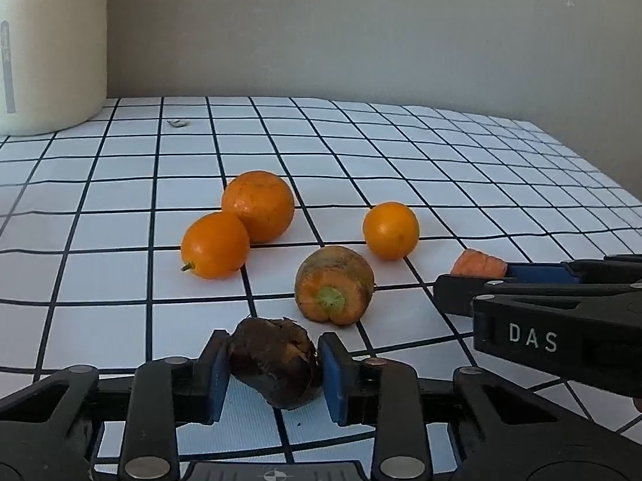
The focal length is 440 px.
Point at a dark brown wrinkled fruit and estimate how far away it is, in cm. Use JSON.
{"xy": [270, 354], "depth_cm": 13.5}
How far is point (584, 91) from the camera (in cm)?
56.3
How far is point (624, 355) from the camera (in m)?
0.09
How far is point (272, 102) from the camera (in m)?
0.45
